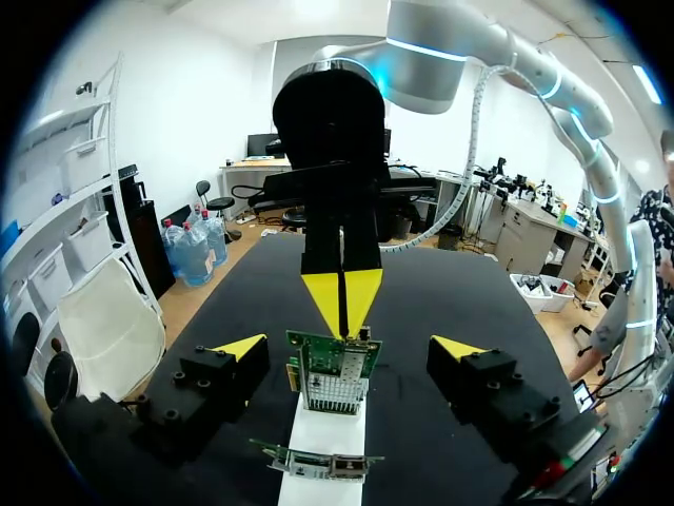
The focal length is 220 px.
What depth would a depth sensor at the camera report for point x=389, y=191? About 0.15 meters
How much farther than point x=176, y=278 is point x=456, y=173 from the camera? About 0.92 meters
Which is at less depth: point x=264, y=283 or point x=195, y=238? Point x=264, y=283
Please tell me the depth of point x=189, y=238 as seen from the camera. About 1.34 meters
